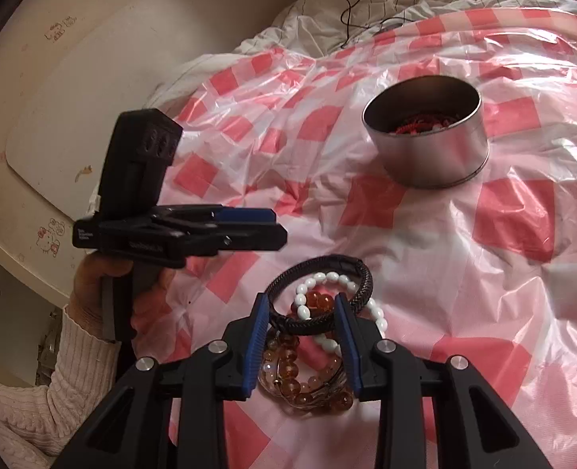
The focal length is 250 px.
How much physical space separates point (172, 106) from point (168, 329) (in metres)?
0.441

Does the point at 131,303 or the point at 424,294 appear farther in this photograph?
the point at 131,303

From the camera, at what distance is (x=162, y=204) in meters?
0.348

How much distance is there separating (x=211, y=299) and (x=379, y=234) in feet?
0.535

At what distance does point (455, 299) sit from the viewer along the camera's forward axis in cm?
10.6

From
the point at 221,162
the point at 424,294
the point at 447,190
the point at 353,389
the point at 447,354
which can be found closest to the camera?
the point at 353,389

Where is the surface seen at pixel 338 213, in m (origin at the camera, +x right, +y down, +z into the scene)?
(0.043, -0.018, 0.208)

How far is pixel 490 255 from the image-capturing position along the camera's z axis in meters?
0.101

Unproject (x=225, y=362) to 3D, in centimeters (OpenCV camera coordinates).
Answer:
(-2.2, 4.3, 7.3)

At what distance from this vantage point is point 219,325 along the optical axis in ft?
0.646

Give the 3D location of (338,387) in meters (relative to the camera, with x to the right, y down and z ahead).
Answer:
(0.027, 0.087, 0.118)

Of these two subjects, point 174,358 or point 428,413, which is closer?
point 428,413

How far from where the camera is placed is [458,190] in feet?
0.449

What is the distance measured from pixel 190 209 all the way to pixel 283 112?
0.284 m

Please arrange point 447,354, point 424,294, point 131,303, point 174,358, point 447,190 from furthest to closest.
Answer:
point 174,358, point 131,303, point 447,190, point 424,294, point 447,354

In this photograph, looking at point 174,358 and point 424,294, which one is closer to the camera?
point 424,294

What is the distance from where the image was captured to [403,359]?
65mm

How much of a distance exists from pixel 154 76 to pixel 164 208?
72.8 cm

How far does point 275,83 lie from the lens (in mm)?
469

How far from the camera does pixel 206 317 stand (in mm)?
212

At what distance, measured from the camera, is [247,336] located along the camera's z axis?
0.087 metres

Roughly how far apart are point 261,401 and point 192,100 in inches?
19.00

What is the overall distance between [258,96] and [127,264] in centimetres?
42.6
